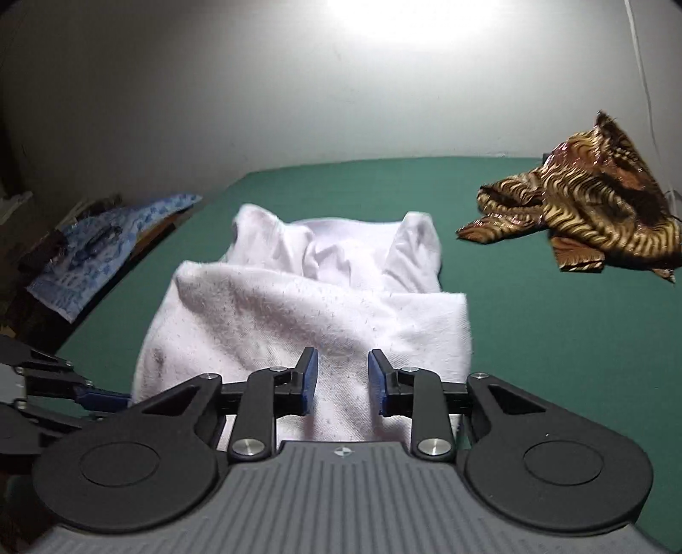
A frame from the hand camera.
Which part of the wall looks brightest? The top, near the centre.
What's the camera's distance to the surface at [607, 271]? 251 millimetres
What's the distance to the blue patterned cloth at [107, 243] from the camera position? 621 millimetres
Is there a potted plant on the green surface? No, there isn't.
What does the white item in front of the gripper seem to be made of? It seems to be made of soft fabric.
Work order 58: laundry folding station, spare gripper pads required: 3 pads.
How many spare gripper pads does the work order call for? The work order calls for 3 pads.
